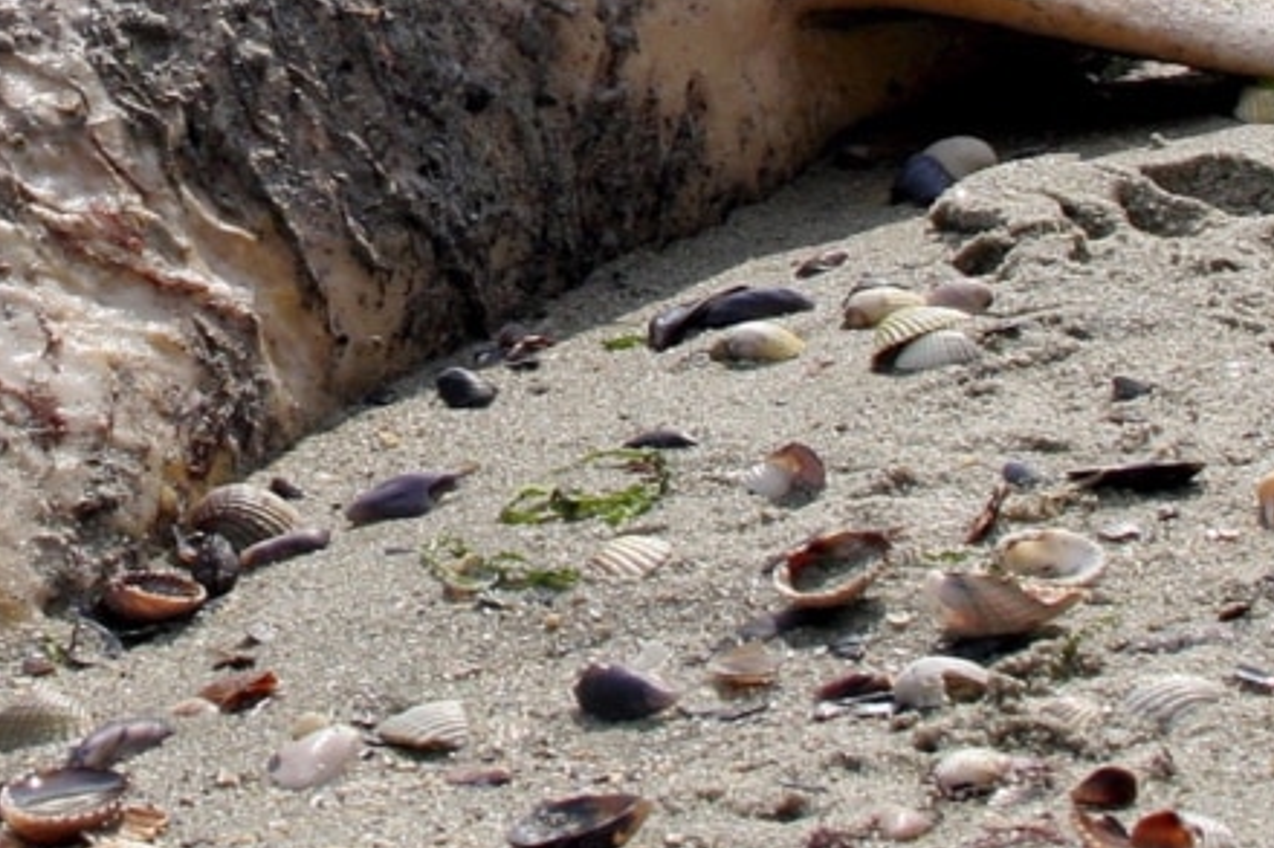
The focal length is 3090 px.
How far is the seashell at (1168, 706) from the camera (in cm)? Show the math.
Endpoints: (1138, 727), (1216, 680)
Physical size ≈ 7.5 cm
Size in pixels = √((1216 - 1138)² + (727 - 680)²) = 91 px
Depth = focal length × physical size / size in pixels = 3090 × 7.5 / 91 = 254.7 cm
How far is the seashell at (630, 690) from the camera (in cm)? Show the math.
Endpoints: (571, 689), (676, 701)
Physical size ≈ 9.4 cm
Size in pixels = √((676 - 571)² + (701 - 689)²) = 106 px
Depth = focal length × physical size / size in pixels = 3090 × 9.4 / 106 = 274.0 cm
